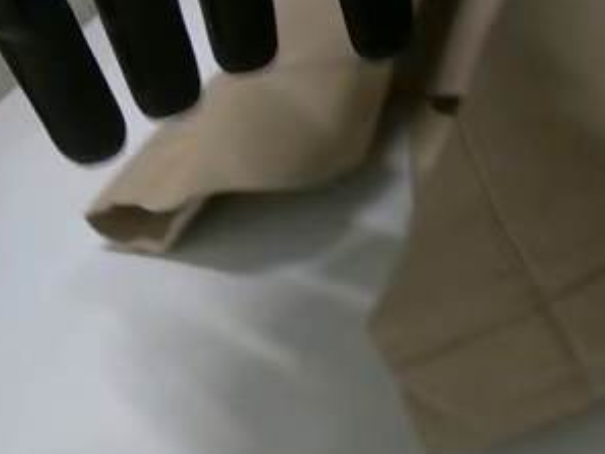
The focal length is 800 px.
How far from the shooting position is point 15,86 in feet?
2.12

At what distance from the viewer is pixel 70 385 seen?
243 mm

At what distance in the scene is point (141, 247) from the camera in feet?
0.92

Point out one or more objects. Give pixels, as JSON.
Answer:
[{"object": "tan garment", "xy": [524, 273]}]

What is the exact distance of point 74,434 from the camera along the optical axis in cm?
22.2

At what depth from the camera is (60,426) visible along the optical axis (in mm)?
229

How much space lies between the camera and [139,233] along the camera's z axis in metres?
0.29

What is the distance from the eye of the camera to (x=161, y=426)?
203 mm
